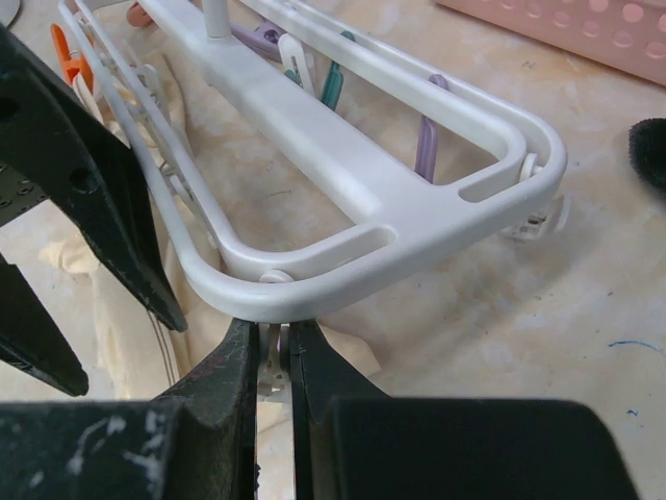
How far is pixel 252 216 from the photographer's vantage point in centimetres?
27.5

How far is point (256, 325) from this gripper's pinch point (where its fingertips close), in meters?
0.028

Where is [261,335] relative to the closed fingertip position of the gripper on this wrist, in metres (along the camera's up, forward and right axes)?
(-0.002, -0.027, -0.003)

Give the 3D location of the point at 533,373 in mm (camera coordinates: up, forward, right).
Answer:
(-54, 205, 88)

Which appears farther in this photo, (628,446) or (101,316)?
(101,316)

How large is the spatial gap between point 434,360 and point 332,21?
17.9cm

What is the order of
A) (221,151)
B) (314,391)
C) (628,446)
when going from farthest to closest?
(221,151), (628,446), (314,391)

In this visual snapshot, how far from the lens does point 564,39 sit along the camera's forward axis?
0.241 meters

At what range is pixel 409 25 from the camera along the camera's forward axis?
0.291 metres

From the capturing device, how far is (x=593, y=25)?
0.222m

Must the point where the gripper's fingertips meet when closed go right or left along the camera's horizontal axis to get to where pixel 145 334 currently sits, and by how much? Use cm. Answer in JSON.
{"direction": "left", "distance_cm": 8.3}

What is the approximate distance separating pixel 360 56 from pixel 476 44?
0.102 m

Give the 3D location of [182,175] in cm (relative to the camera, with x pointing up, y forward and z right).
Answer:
(2.7, 15.7, -5.4)

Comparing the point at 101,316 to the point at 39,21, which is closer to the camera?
the point at 101,316

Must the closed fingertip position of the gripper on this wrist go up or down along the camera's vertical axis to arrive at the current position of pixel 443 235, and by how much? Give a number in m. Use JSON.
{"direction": "up", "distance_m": 0.025}

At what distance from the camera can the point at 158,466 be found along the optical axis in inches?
1.18

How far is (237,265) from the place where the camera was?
127 mm

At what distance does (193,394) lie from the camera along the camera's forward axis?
0.076 meters

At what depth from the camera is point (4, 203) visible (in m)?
0.160

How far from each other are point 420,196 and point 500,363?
4.27 inches

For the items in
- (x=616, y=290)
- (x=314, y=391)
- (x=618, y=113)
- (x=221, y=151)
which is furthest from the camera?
(x=221, y=151)

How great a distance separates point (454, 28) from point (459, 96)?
0.410 ft

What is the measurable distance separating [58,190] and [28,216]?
10.34 inches

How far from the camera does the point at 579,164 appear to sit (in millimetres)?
232

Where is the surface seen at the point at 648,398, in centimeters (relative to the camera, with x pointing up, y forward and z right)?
(-6.0, 19.1, 12.7)

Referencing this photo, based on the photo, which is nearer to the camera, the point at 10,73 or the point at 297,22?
the point at 10,73

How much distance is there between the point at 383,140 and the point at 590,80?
110 mm
